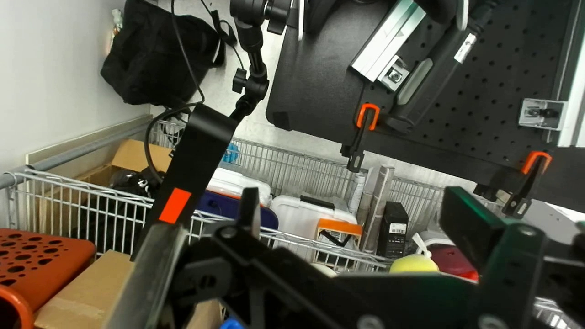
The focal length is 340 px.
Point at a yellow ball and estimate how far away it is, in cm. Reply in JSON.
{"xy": [413, 263], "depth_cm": 61.1}
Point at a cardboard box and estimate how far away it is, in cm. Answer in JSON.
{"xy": [78, 309], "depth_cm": 57.9}
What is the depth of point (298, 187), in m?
1.36
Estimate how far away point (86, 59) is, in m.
0.94
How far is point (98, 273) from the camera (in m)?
0.66
